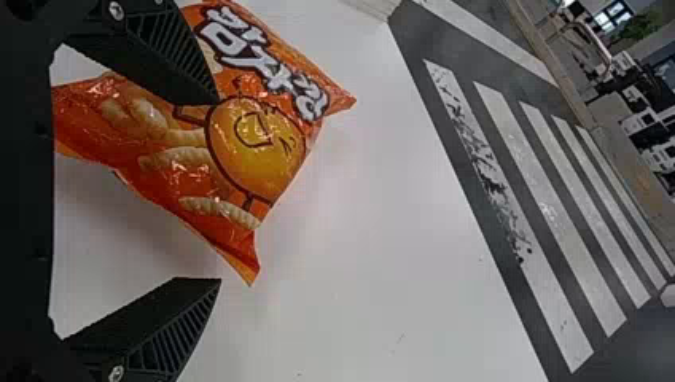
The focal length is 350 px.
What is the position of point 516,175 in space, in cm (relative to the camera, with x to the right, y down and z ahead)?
(136.3, -10.7, 270.5)

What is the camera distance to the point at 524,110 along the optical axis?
3.71 meters

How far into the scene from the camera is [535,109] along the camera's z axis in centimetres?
401.1

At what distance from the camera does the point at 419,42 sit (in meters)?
2.80

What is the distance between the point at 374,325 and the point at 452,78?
2.90 m

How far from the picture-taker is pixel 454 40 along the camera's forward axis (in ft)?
11.12

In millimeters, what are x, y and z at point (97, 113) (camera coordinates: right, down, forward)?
(-135, -42, 189)

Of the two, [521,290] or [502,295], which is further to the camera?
[521,290]

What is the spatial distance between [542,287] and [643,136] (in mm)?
7196

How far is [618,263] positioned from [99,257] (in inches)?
162.05

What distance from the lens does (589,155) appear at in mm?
4615

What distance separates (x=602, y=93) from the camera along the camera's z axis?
18.550 feet

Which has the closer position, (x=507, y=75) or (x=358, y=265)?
(x=358, y=265)

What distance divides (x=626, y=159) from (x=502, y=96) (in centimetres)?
379.2

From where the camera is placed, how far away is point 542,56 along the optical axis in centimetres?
579.2

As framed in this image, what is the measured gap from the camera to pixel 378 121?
1.508ft

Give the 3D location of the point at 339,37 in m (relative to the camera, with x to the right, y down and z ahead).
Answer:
(-0.005, -0.224, 0.508)

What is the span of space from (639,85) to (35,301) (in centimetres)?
1003.8

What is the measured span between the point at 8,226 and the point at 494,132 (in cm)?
310.5

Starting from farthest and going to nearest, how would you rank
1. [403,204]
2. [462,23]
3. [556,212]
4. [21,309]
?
[462,23], [556,212], [403,204], [21,309]

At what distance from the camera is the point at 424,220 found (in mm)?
416

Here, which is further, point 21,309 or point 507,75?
point 507,75

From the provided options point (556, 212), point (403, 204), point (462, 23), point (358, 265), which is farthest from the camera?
point (462, 23)
